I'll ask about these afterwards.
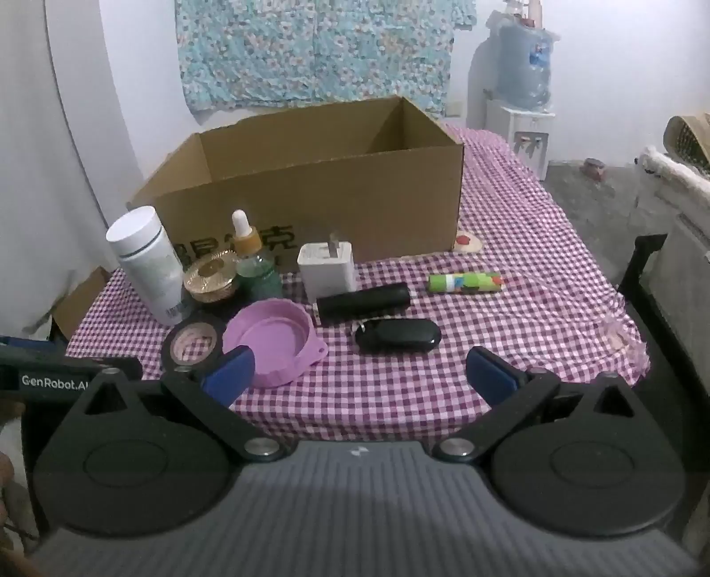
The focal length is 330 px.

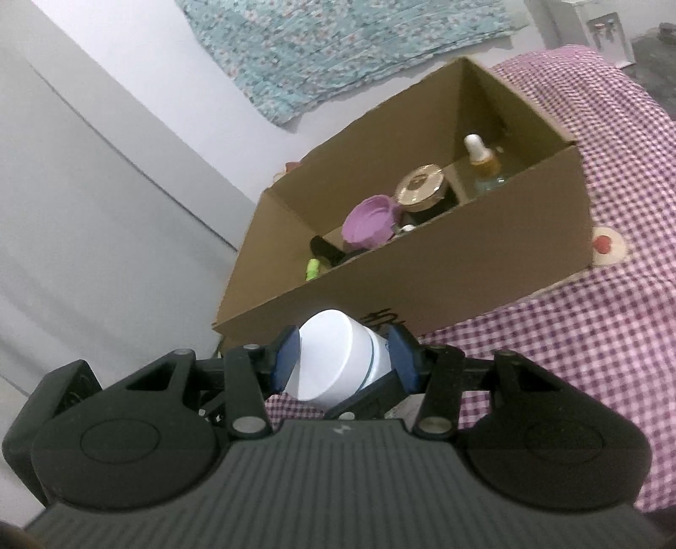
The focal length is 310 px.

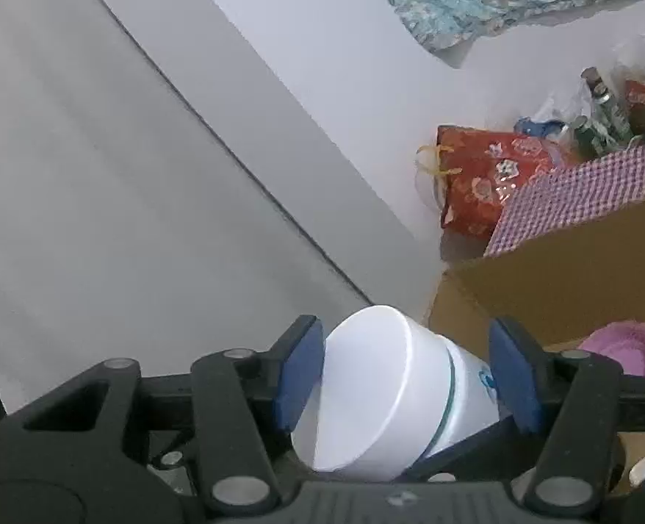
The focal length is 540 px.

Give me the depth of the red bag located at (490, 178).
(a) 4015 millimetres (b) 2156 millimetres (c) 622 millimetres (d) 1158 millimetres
(d) 1158 millimetres
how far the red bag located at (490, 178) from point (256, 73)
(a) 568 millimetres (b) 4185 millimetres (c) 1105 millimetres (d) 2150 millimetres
(a) 568 millimetres
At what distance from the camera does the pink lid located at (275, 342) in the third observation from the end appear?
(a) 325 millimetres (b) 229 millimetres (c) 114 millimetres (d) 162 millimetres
(a) 325 millimetres
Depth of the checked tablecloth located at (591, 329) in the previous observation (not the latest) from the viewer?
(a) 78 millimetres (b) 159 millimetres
(b) 159 millimetres
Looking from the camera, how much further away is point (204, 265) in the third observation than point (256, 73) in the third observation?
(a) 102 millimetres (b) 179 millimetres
(b) 179 millimetres
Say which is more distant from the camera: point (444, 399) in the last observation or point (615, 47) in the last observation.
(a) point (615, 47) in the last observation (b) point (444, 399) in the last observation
(a) point (615, 47) in the last observation
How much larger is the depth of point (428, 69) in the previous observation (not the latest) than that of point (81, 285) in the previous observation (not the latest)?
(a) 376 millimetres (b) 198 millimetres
(a) 376 millimetres
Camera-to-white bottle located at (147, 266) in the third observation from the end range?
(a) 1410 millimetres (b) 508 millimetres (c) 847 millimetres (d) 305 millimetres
(d) 305 millimetres
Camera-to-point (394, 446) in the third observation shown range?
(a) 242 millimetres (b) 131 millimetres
(b) 131 millimetres
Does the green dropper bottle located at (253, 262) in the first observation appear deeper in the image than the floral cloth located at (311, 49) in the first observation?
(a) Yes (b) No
(b) No
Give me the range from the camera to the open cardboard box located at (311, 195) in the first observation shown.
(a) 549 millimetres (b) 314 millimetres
(b) 314 millimetres
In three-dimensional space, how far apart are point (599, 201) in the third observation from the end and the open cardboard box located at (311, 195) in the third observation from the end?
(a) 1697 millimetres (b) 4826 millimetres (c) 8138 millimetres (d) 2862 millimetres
(a) 1697 millimetres
